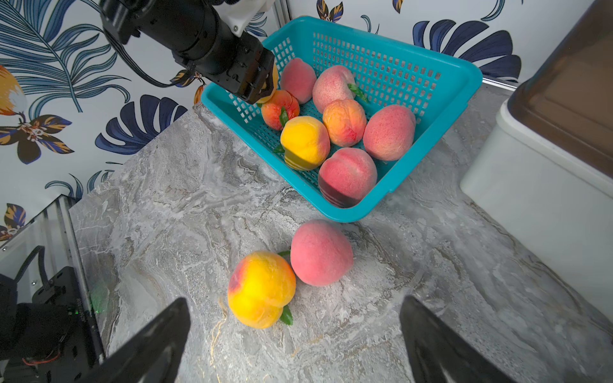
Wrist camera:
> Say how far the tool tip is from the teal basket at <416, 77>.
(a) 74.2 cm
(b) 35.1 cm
b
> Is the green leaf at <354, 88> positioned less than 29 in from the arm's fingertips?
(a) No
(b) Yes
b
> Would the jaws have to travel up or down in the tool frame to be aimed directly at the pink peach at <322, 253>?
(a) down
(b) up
a
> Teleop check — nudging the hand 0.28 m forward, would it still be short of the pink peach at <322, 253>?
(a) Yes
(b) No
b
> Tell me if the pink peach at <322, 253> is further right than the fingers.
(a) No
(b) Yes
b
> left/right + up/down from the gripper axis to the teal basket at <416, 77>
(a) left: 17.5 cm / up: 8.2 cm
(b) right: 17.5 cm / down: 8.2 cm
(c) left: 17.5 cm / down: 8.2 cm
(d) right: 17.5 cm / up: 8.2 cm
d
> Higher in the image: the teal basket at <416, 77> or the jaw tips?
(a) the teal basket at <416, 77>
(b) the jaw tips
a
